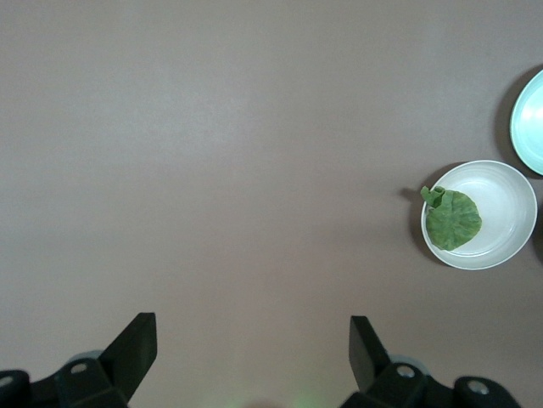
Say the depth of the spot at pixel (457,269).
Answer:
618 millimetres
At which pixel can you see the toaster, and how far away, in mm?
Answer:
not in this picture
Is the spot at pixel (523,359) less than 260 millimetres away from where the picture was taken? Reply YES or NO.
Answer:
NO
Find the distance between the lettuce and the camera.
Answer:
575 millimetres
